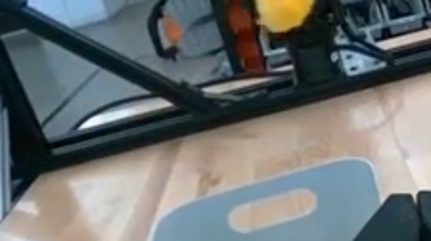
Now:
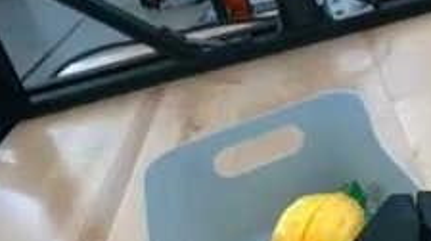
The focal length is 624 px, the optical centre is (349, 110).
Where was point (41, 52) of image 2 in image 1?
[58, 102]
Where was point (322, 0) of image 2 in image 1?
[336, 57]
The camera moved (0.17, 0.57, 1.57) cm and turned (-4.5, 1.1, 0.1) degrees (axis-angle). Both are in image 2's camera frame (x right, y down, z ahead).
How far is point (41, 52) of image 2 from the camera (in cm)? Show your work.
Match in image 1: (58, 102)
Lens distortion: small
With the camera's turn undone = (58, 102) rotated by (4.5, -1.1, -0.1) degrees = (42, 53)
Disparity in x = 42 - 41 = 1 px, too small to triangulate
Estimated depth ≈ 331.8 cm
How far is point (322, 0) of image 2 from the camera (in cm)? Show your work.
Match in image 1: (336, 57)
Lens distortion: small
With the camera's turn undone = (336, 57) rotated by (4.5, -1.1, -0.1) degrees = (324, 7)
Disparity in y = 7 - 0 = 7 px, too small to triangulate
Estimated depth ≈ 73.7 cm
